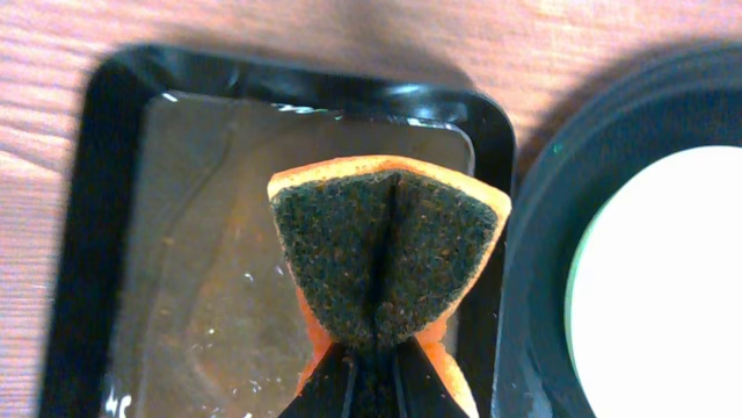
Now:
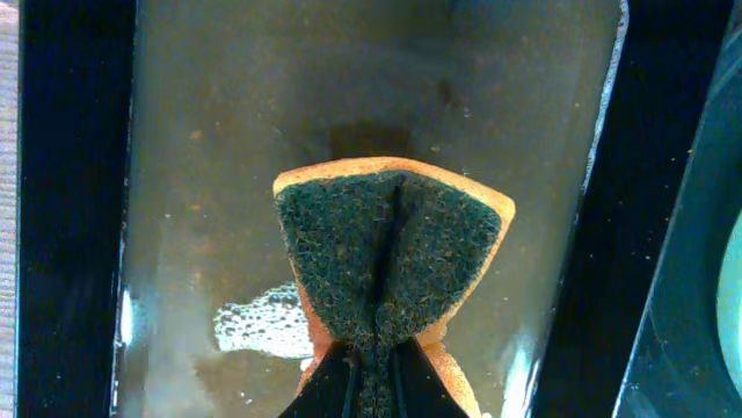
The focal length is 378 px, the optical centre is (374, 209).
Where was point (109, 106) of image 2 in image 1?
[112, 234]
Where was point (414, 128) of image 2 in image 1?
hidden
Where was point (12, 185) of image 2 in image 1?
[20, 298]
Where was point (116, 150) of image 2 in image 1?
[114, 265]
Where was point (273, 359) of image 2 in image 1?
out of view
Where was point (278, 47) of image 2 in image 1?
[238, 184]
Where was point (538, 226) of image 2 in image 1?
hidden
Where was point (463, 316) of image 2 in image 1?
hidden
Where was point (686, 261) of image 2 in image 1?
[542, 314]
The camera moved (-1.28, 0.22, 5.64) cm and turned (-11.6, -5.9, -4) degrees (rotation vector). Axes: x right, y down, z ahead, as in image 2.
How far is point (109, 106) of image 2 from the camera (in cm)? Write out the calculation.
Same point in image 1: (112, 234)
Lens distortion: small
Without the rotation = (112, 234) rotated by (11.6, 5.9, 4) degrees = (165, 142)
Shift in x = 165 - 109 = 56 px
Pixels from centre = 165 - 374 = -209 px
Depth = (focal length * move right - pixels from centre * move ahead) / shift = (378 * (-1.28) - (-209) * 5.64) / 56 = (-483.84 - (-1178.76)) / 56 = 694.92 / 56 = 12.4 cm
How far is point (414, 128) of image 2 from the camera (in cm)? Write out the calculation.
Same point in image 1: hidden, so can't triangulate
Depth ~ 13.9 cm
